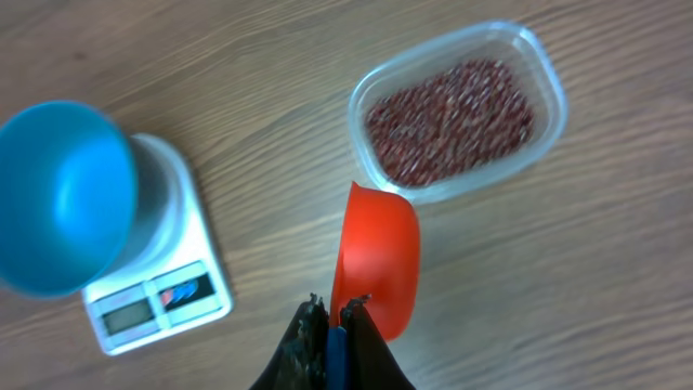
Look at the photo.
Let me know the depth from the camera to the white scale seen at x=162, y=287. Estimated at 363 millimeters.
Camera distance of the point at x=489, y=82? Approximately 302 millimeters.
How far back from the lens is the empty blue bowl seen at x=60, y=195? I'd say 362 millimeters.
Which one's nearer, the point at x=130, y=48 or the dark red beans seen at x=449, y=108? The closer one is the dark red beans seen at x=449, y=108.
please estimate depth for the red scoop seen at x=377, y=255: Maybe 118 millimeters.
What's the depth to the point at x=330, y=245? Close to 356 millimeters.
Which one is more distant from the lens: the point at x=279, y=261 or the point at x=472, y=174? It's the point at x=279, y=261.
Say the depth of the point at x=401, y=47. Close to 358 millimeters.
